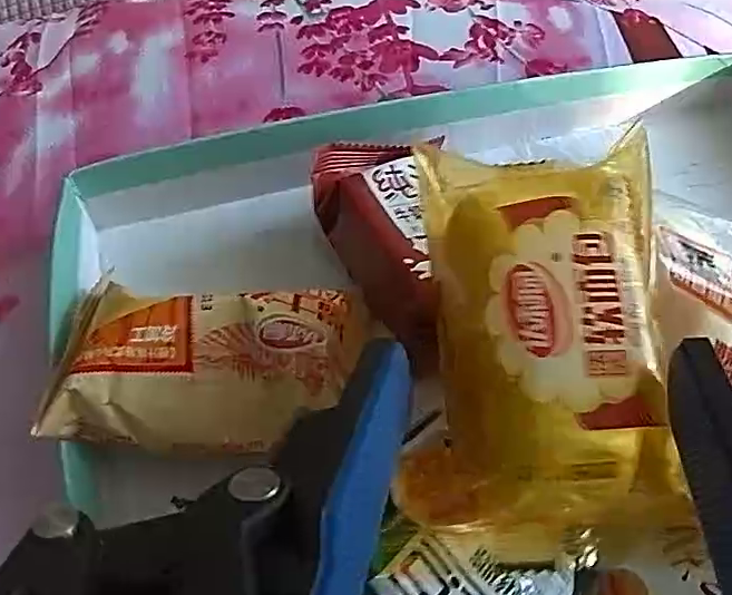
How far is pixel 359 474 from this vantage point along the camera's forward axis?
9.0 centimetres

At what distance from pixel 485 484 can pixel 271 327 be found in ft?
0.230

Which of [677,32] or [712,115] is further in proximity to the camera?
[677,32]

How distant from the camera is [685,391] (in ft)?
0.318

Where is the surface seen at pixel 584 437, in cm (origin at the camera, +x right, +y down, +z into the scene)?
(3.9, 2.7, 12.1)

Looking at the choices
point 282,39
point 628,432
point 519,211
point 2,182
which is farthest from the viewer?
point 282,39

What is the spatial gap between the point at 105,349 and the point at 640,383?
12.9 cm

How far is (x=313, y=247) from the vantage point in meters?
0.239

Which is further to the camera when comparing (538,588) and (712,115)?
(712,115)

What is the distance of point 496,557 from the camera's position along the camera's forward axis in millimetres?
144

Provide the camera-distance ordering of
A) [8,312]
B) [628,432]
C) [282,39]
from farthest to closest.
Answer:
[282,39], [8,312], [628,432]

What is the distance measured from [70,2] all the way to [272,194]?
0.649 feet

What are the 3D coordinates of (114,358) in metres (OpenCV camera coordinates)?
(-0.066, 0.017, 0.170)

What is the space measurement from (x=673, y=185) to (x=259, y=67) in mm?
183

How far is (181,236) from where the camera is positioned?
241 mm

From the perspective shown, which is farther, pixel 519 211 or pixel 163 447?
pixel 163 447

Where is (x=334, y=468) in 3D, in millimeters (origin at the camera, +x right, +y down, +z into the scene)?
(-5, 22, 87)

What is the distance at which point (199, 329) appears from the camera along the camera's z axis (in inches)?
6.97

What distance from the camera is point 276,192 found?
25.0 centimetres

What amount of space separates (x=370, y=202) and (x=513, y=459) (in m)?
0.103

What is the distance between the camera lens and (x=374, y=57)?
28.8cm

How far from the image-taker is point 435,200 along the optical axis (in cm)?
16.0

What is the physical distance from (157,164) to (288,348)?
0.094 meters
